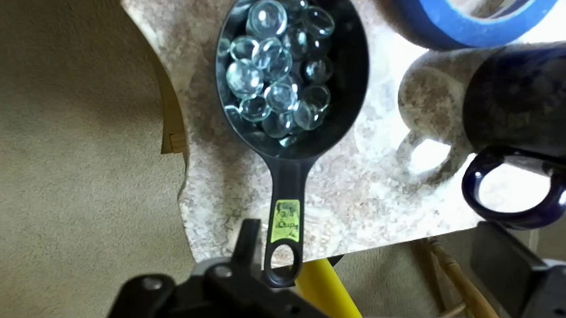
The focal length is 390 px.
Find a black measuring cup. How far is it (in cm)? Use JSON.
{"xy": [345, 99], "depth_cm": 22.9}
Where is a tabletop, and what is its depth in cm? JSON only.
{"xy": [363, 217], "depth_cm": 28.0}
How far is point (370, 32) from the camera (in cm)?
24.2
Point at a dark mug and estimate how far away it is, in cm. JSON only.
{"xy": [530, 105], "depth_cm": 21.5}
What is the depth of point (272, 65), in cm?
22.4
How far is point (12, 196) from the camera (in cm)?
74.0
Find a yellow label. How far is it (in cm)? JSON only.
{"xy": [285, 220], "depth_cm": 22.6}
